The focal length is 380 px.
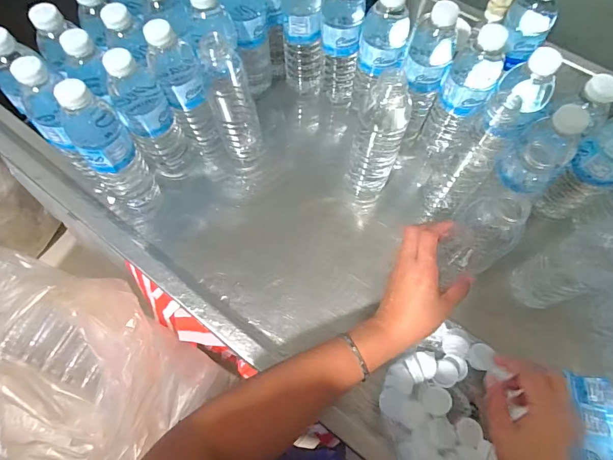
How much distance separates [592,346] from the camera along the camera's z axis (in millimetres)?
484

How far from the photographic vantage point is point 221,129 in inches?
22.74

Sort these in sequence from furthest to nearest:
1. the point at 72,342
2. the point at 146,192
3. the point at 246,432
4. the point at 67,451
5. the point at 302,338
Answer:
the point at 72,342, the point at 67,451, the point at 146,192, the point at 302,338, the point at 246,432

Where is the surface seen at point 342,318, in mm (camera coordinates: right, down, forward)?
(49, 119, 504)

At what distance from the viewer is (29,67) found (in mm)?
409

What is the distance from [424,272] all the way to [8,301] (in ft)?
2.73

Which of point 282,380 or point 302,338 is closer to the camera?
point 282,380

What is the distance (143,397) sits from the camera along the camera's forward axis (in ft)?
2.56

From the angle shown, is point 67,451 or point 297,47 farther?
point 67,451

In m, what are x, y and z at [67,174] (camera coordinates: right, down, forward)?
(-0.370, -0.086, 0.583)

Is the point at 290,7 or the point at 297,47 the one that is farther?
the point at 297,47

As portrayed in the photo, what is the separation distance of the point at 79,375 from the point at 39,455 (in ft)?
0.63

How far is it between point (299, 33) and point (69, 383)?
1021mm

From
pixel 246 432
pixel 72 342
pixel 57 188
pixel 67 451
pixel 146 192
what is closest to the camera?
pixel 246 432

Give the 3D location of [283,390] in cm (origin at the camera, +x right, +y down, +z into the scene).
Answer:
(-2.1, 14.9, 34.7)

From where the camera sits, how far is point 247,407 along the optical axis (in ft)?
1.07

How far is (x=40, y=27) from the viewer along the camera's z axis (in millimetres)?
442

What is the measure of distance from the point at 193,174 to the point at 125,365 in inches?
17.54

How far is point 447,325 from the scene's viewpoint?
0.48m

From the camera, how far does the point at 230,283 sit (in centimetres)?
52.1

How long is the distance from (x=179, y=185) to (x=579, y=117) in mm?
525

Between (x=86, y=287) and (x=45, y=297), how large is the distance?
13.3 centimetres

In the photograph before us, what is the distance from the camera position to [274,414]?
1.114ft
